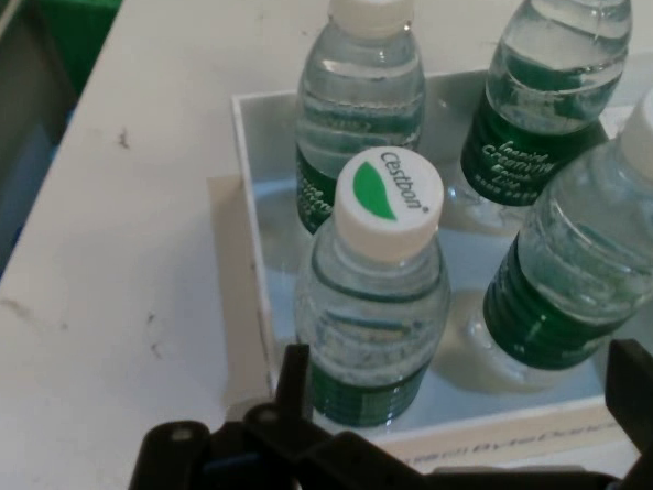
Input: Camera-to-point at column 524, row 426 range? (Unit: centimeters)
Output: 28.2
Input: Which sits in front relative to the camera, the point at column 551, row 84 or the point at column 73, row 260?
Output: point at column 551, row 84
Input: Find the distance between the point at column 46, row 18 and the point at column 568, row 276. (Unit: centimeters)
Output: 64.0
Input: Distance from the point at column 493, row 448 to the point at column 73, row 260? (Unit: centimeters)
Output: 26.3
